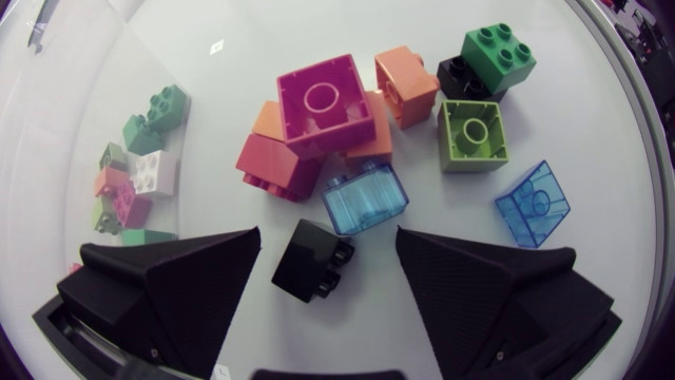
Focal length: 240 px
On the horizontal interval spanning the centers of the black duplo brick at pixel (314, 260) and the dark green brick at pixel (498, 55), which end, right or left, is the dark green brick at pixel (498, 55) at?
right
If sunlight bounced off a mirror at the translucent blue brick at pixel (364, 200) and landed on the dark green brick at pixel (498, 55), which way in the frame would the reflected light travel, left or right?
right
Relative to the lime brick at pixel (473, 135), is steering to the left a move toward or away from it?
away from
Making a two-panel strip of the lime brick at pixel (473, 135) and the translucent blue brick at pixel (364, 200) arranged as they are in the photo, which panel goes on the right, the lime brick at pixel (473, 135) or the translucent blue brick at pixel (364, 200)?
the lime brick
